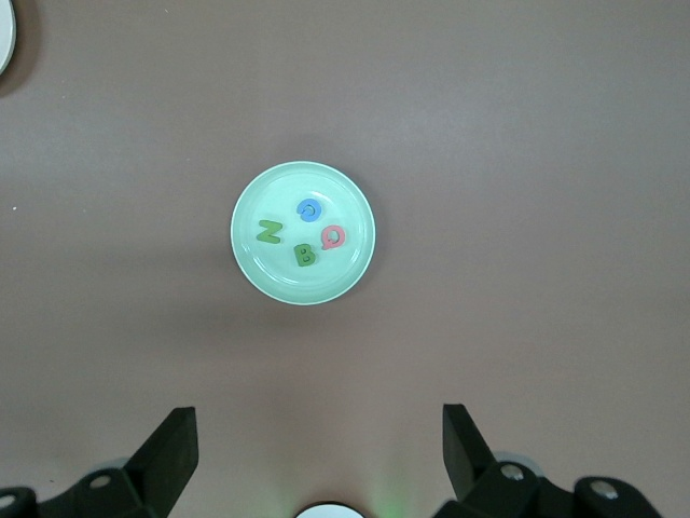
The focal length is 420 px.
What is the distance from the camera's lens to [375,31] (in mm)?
547

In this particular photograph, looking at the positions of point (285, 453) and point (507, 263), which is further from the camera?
point (285, 453)

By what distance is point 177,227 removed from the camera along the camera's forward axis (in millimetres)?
599

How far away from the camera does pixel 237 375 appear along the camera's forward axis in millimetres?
639

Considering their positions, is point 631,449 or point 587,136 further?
point 631,449

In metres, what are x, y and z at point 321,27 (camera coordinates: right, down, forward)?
(-0.034, -0.308, 0.547)

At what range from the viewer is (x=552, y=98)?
55.7 centimetres

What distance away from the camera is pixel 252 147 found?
22.71 inches

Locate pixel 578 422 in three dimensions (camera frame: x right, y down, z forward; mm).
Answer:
(360, 252, 644)

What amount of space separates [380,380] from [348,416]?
3.03 inches

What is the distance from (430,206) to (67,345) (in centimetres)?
58.7

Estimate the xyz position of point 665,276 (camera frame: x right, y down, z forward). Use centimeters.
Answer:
(46.2, 2.3, 59.9)

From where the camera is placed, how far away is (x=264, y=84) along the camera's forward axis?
0.561 m

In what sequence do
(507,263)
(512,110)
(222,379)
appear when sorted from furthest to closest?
(222,379), (507,263), (512,110)

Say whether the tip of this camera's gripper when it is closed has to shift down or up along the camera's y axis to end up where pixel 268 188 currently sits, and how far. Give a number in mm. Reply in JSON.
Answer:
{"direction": "up", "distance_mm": 160}

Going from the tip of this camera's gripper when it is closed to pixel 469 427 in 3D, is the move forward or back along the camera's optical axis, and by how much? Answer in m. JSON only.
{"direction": "back", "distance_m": 0.035}

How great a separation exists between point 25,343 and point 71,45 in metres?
0.442

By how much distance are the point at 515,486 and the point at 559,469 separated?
2.276 feet

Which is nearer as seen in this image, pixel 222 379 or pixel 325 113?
pixel 325 113

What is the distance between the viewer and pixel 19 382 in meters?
0.647

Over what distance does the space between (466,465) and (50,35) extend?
28.06 inches

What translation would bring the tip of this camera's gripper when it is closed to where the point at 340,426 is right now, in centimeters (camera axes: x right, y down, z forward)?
(0.0, 20.0, 48.8)

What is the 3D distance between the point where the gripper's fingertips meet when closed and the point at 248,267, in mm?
444

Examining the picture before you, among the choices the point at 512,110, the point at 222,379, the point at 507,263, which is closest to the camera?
the point at 512,110

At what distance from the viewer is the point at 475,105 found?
0.561 metres

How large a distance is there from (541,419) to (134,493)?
673mm

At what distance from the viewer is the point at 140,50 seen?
55.6 centimetres
